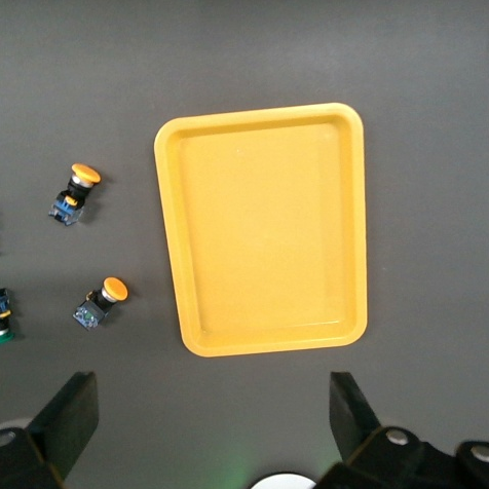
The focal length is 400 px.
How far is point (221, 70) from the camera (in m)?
0.509
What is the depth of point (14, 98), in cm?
52.5
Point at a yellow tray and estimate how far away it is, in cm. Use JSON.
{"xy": [265, 229], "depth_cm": 55.7}
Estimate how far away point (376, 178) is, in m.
0.539
